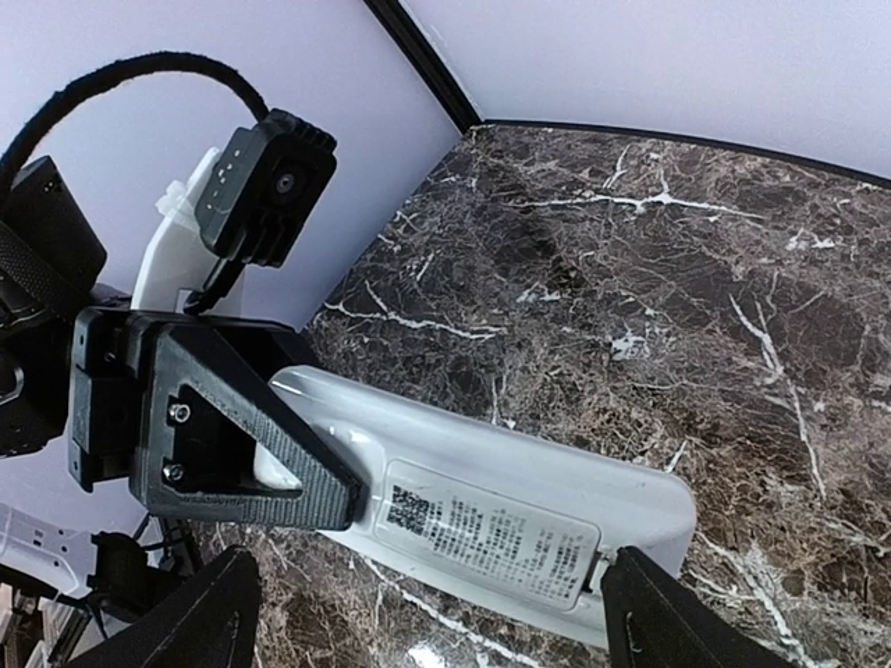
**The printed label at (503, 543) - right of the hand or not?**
yes

